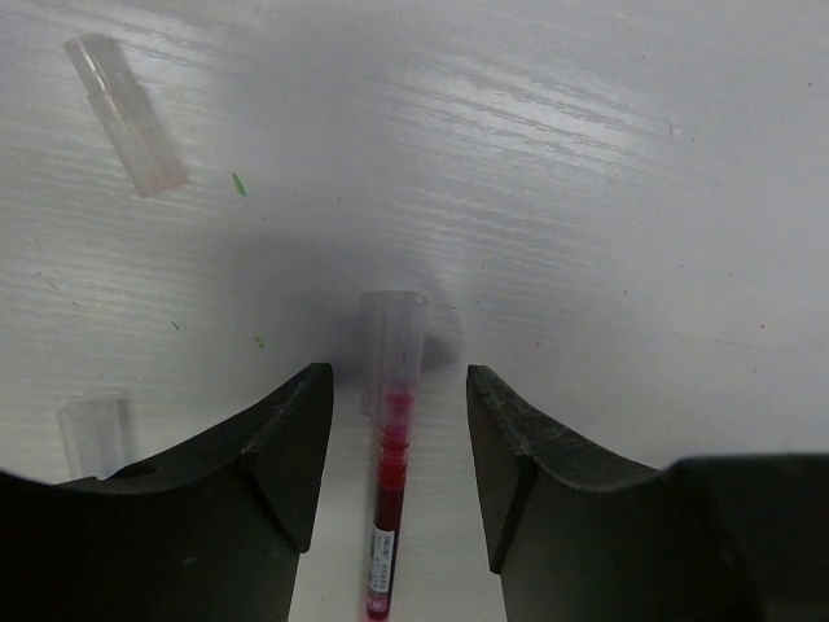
how much to nudge the hand left or right for the red pen at 386,518
Answer in a sentence.
=> To be in line with the red pen at 386,518, the fingertips should slide 0.5 centimetres left.
